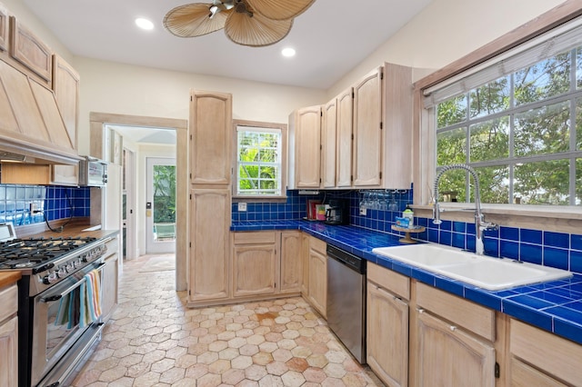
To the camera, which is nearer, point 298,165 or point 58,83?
point 58,83

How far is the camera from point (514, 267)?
1.46m

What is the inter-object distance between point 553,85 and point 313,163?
7.08 feet

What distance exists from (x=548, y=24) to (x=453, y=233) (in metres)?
1.29

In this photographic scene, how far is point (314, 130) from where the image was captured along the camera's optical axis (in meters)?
3.30

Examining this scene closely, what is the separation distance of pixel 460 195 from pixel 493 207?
30cm

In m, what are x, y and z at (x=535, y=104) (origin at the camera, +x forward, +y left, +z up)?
(1.61, -1.44, 0.52)

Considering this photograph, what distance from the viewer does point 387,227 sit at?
262 cm

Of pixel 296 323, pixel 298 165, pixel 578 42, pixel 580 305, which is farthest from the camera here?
pixel 298 165

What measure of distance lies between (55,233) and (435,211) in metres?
3.19

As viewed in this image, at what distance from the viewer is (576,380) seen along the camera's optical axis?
84 cm

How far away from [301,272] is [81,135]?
2942 mm

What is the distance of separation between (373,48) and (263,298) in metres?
2.99

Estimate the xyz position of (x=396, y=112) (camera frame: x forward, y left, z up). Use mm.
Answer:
(2248, -873, 671)

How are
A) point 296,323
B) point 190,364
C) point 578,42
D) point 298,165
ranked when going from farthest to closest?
1. point 298,165
2. point 296,323
3. point 190,364
4. point 578,42

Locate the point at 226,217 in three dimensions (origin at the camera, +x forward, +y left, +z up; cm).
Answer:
(303, 71, -27)

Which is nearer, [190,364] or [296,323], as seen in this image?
[190,364]

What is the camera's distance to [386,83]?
2.22 meters

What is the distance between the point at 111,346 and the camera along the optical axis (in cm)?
224

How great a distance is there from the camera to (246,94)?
11.8 feet

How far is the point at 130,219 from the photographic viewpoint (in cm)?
485

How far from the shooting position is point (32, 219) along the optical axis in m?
2.43

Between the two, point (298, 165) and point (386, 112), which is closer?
point (386, 112)
